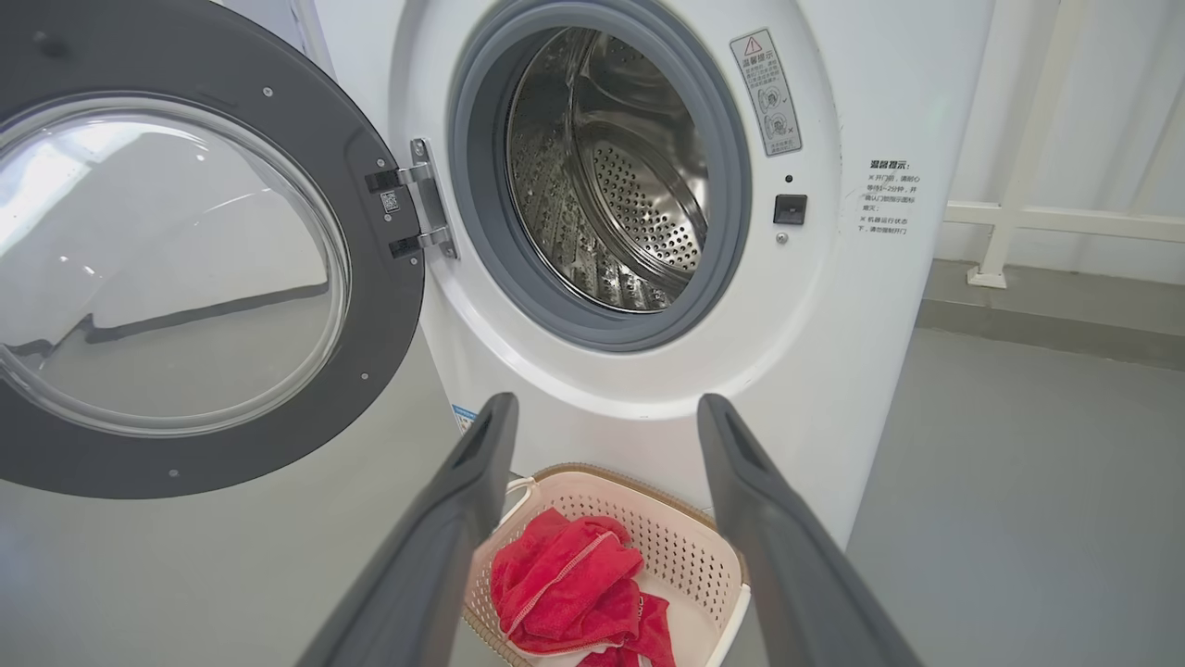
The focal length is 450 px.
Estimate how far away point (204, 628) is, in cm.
54.9
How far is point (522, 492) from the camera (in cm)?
53.7
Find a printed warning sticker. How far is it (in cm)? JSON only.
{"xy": [754, 52], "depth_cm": 28.9}
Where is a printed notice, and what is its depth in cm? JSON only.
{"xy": [891, 186], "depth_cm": 27.2}
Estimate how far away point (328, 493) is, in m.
0.746
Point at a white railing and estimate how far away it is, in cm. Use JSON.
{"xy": [1005, 216], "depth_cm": 82.8}
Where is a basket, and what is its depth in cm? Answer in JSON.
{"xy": [692, 575], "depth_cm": 49.7}
